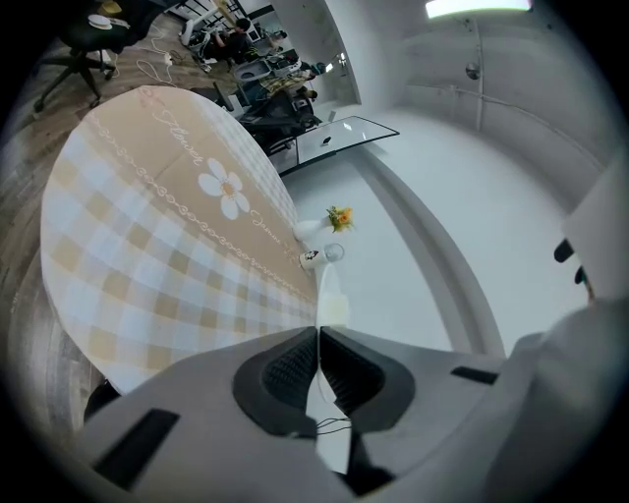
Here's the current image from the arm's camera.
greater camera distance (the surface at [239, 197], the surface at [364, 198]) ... The surface at [364, 198]
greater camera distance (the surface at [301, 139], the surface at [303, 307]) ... The surface at [301, 139]
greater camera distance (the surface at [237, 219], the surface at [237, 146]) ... The surface at [237, 146]
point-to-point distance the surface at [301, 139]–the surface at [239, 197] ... 178.5 cm
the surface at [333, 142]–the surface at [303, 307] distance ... 137.2 cm
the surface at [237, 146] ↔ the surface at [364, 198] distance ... 93.9 cm
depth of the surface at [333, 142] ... 117.2 cm
